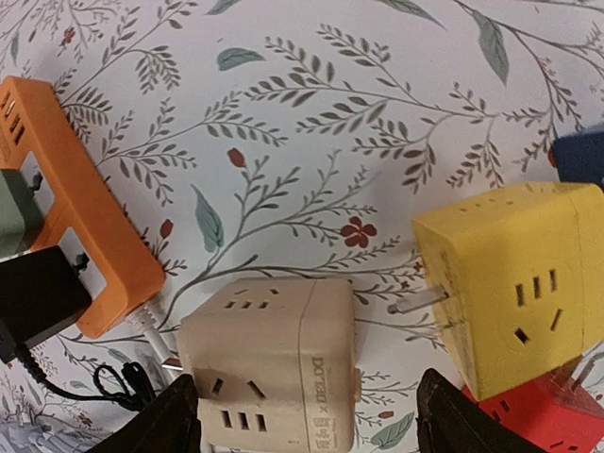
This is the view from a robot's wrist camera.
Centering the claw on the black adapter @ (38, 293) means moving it 115 millimetres to the left and 17 millimetres up.
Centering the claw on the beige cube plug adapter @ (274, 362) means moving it 10 millimetres to the left and 10 millimetres up.
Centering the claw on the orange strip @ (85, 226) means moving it 101 millimetres to the left and 34 millimetres up.
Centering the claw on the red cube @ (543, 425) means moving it 94 millimetres to the right and 22 millimetres down.
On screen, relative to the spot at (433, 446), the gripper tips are higher.
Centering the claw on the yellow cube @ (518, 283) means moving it 63 millimetres to the right and 38 millimetres up.
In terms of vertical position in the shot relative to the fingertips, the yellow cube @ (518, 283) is further up.
